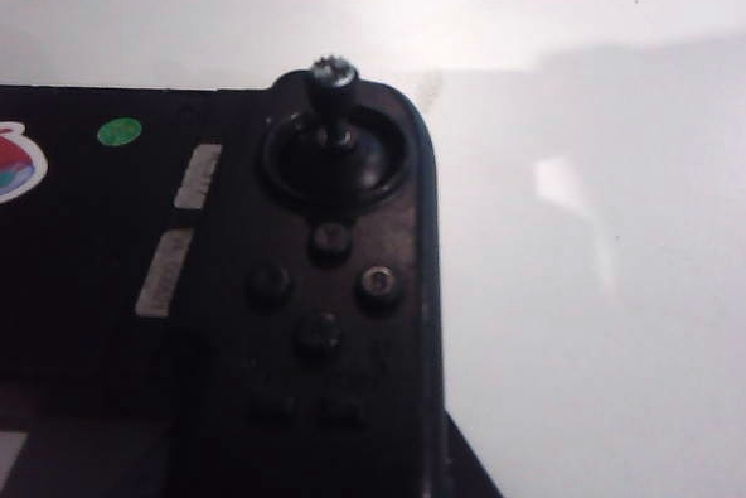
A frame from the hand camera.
How far is the fingertip position from the pinkish sticker at (x=1, y=164)?
[a] 2.6 in
[b] 5.4 in
[c] 7.9 in
[d] 3.7 in
[d]
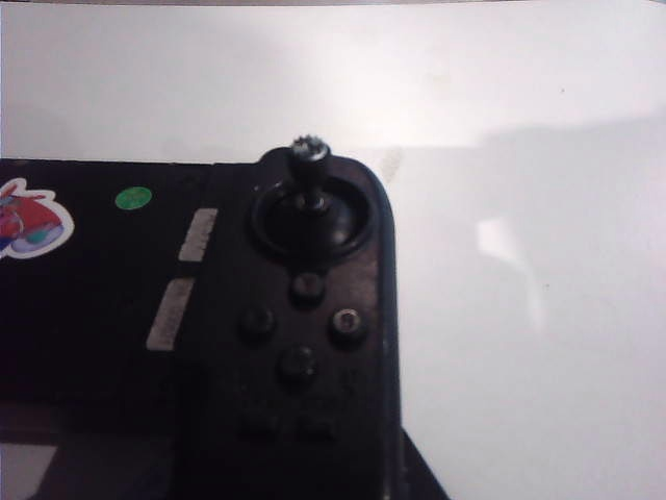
How far is the fingertip position from the pinkish sticker at (x=35, y=224)?
[a] 10.3 in
[b] 3.8 in
[c] 6.2 in
[b]
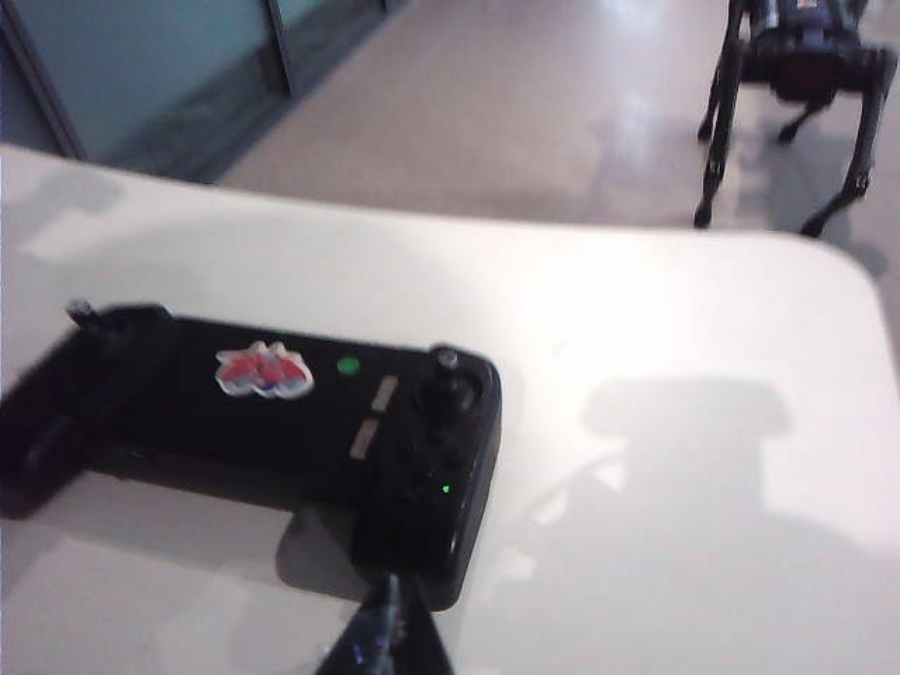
How far is the fingertip position from the remote control at (x=245, y=414)?
[a] 2.7 in
[b] 7.8 in
[c] 4.6 in
[b]
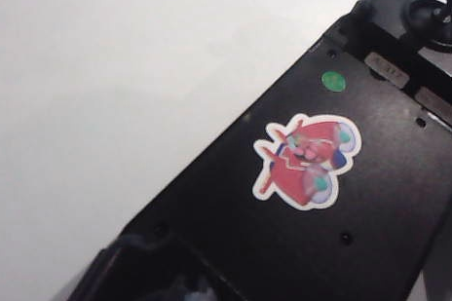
How far is the fingertip position from the pinkish sticker at (x=309, y=150)?
[a] 5.2 in
[b] 3.4 in
[b]
